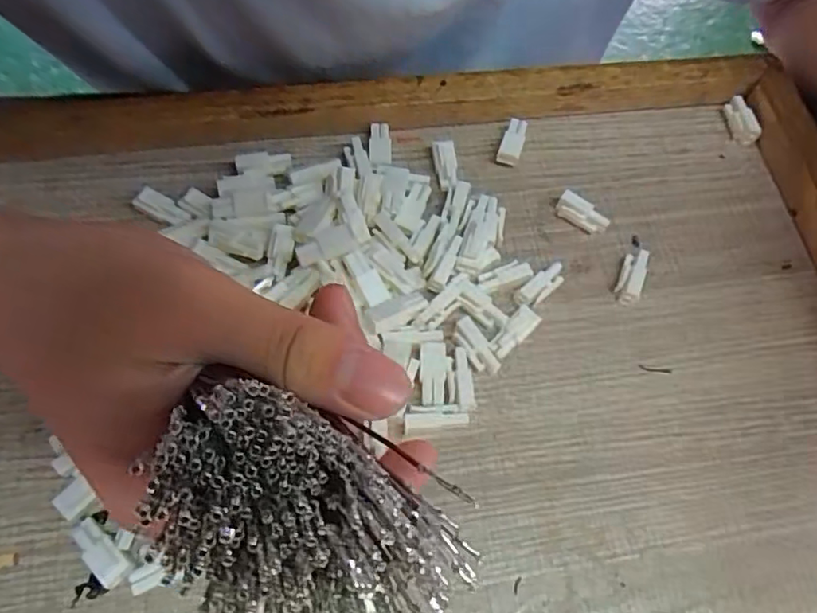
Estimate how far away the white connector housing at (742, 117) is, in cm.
31.1
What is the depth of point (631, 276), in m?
0.262
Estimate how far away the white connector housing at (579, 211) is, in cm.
27.9
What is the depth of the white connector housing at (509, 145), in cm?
29.5
